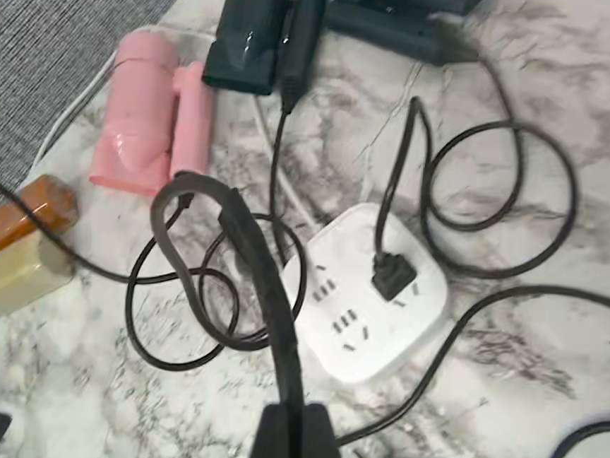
A vertical partition drawn in the image halfway between the white power strip at (363, 331) and the pink blow dryer at (151, 146) splits the picture in two. Which part holds the pink blow dryer at (151, 146): right or left?
Answer: left
If the image is given a quarter turn clockwise, would the pink blow dryer at (151, 146) end up below or above the white power strip at (363, 331)?
Answer: above
